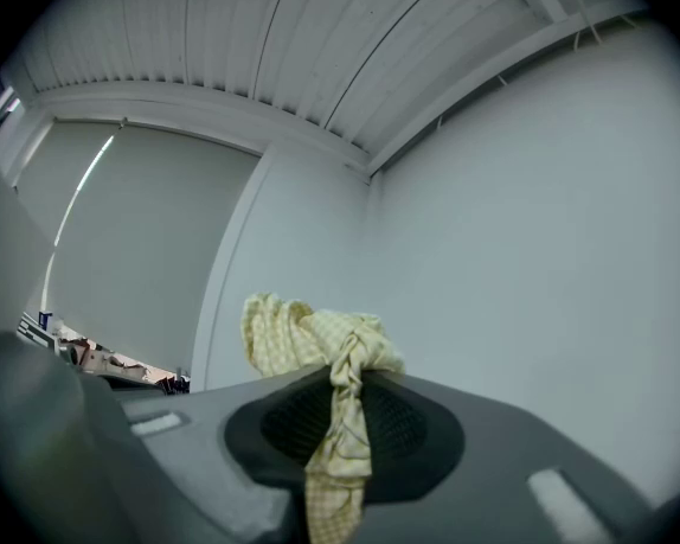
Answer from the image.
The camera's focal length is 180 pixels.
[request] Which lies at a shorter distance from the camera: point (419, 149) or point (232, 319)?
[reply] point (232, 319)
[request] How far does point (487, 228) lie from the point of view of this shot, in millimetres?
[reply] ~630 mm
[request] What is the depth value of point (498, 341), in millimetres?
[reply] ~478 mm
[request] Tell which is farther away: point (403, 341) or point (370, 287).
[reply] point (370, 287)
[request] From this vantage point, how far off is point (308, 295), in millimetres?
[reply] ~1277 mm
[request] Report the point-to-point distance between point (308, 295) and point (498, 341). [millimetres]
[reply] ~1125 mm
